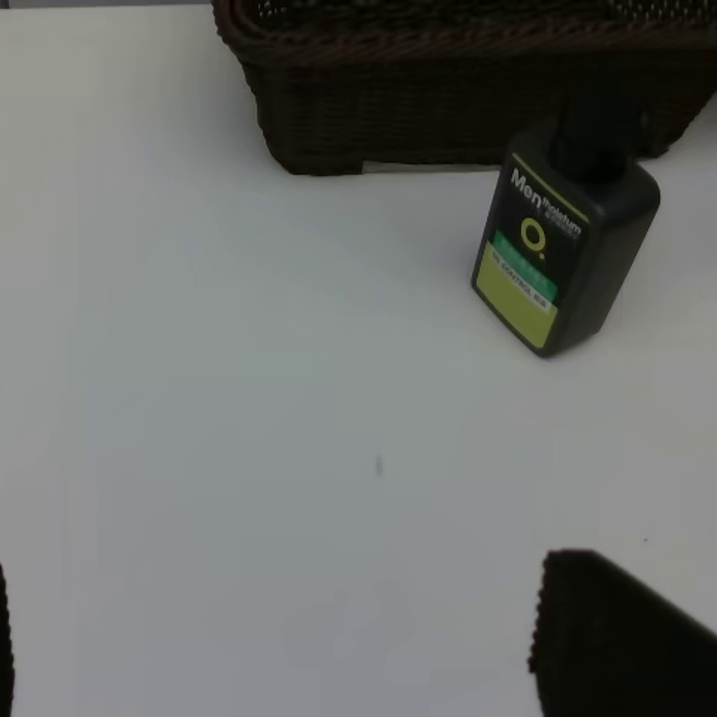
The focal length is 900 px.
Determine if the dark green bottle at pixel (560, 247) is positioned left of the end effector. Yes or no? No
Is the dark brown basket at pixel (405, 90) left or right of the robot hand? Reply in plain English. In this image, the dark brown basket at pixel (405, 90) sits on the gripper's right.
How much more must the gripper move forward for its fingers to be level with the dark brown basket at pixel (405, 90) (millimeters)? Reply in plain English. Ignoring sideways offset, the dark brown basket at pixel (405, 90) is ahead of the fingertips along the tool axis by 379 mm.
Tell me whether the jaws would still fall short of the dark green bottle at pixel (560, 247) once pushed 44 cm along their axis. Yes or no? No
